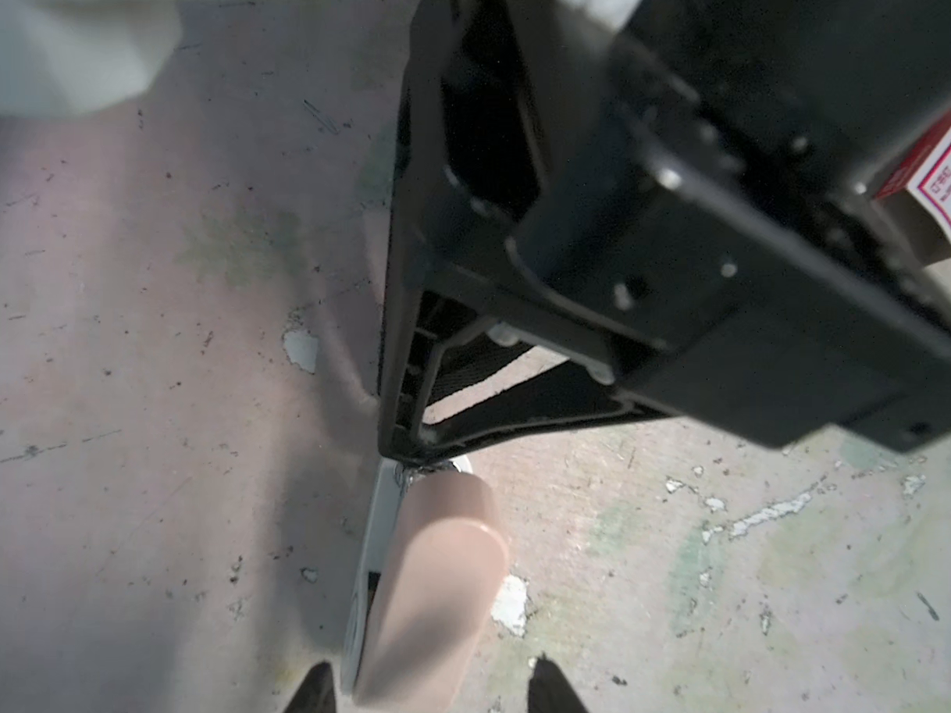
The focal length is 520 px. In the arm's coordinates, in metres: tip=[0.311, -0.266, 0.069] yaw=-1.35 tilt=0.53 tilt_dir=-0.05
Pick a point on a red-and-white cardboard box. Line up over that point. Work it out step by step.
Red-and-white cardboard box: at (942, 194)
Spot straight below the gripper: (410, 634)
Gap right in the image: about 0.179 m
Gap up in the image: about 0.111 m
Image right, in the arm's axes = (cos(yaw), sin(yaw)) = (cos(-1.35), sin(-1.35)) = (0.219, -0.976)
Image up, in the arm's axes = (-sin(yaw), cos(yaw)) = (0.976, 0.219)
Move = gap right * image right + gap up * image up = 0.179 * (0.219, -0.976) + 0.111 * (0.976, 0.219) = (0.148, -0.150) m
Goal = tip + move = (0.311, -0.266) + (0.148, -0.150) = (0.459, -0.416) m
Length of the move = sqrt(0.148^2 + (-0.150)^2) = 0.211 m
Lined up to begin with (within 0.02 m)? 0.211 >= 0.02, so no
